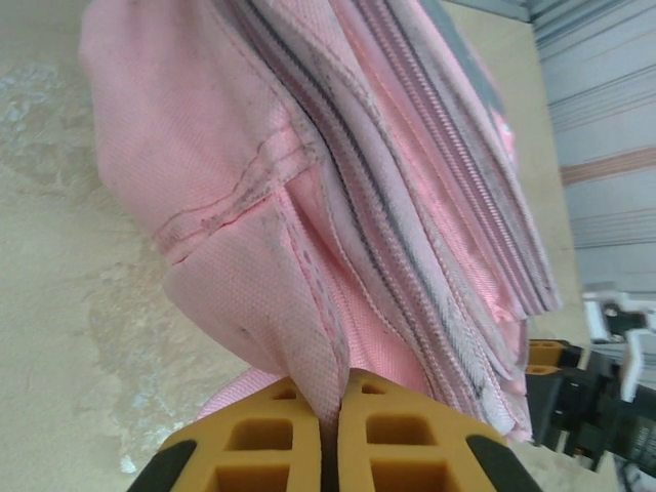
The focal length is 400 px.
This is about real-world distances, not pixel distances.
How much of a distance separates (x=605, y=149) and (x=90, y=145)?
0.671 metres

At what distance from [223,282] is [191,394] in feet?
0.735

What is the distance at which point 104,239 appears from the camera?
0.254m

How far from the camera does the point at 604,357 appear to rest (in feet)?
1.049

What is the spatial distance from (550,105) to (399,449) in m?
0.732

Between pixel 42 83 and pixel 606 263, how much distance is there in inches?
28.79

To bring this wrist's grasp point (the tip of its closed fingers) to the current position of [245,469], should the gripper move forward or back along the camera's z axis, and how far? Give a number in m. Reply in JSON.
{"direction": "back", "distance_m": 0.034}

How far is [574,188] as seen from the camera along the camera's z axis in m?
0.637

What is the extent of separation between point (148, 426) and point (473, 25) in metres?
0.556

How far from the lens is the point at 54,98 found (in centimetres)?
24.6

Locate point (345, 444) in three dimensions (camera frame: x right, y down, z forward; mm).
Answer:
(3, 31, 62)

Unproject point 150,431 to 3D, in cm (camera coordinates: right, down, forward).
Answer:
(-11.3, 12.2, 25.7)

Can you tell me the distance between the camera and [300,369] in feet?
0.244

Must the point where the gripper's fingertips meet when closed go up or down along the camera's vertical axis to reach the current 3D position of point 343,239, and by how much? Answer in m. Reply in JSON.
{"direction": "up", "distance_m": 0.035}

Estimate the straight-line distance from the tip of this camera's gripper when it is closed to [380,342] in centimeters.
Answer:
1.8

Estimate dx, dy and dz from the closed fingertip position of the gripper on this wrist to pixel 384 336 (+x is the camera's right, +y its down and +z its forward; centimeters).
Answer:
(1.4, -1.1, 0.6)

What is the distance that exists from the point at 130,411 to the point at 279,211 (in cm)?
23.4

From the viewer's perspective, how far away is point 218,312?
8.7 centimetres

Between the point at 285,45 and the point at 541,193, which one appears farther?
the point at 541,193

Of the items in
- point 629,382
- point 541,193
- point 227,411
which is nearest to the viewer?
point 227,411

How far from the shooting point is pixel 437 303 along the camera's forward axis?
0.093 metres

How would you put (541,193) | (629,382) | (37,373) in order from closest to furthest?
1. (37,373)
2. (629,382)
3. (541,193)

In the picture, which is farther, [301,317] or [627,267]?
[627,267]

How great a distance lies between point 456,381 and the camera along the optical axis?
99 millimetres

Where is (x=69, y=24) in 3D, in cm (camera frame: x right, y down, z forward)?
(-16.4, -14.1, 25.4)

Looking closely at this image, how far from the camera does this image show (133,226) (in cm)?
26.4
